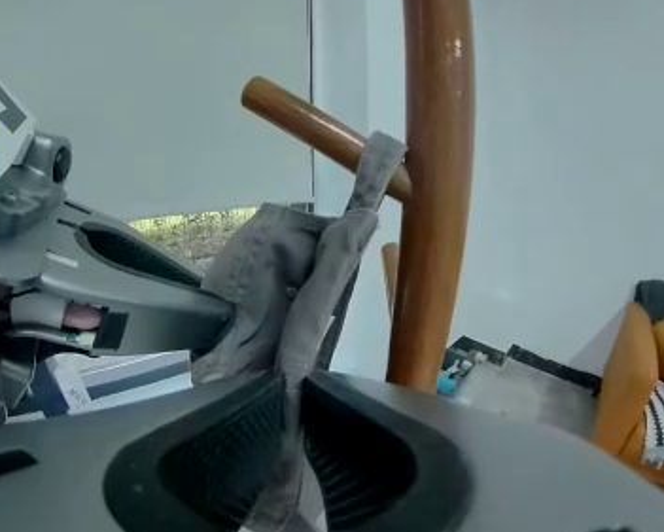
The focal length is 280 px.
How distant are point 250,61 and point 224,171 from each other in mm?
332

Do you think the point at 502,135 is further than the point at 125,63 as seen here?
Yes

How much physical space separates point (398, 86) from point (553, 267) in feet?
4.091

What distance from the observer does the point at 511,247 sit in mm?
1483

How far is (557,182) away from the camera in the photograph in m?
1.238

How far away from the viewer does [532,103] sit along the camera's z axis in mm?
1206

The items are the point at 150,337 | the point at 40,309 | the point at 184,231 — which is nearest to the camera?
the point at 40,309

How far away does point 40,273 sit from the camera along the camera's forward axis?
0.071m

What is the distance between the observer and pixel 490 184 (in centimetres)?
147.9

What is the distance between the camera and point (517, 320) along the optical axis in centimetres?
154.6

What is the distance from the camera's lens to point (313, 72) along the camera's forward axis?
0.813 metres

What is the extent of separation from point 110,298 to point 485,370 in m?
1.823

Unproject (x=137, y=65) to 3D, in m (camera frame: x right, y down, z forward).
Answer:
(-0.447, -0.467, 0.477)

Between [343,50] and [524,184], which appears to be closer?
[343,50]

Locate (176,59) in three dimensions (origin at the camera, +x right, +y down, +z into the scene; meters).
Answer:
(-0.374, -0.509, 0.534)

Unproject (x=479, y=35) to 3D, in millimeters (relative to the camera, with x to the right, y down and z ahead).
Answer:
(804, -1150, 1139)

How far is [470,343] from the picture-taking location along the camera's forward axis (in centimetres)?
169.0

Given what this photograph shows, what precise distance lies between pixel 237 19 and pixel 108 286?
87.3 cm

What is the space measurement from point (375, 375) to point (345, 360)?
174 mm

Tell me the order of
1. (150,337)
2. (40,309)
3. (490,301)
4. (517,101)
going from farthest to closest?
(490,301)
(517,101)
(150,337)
(40,309)

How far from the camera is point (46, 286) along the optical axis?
73mm

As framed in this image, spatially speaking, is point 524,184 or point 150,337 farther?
point 524,184

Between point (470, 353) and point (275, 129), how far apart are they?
1597 mm
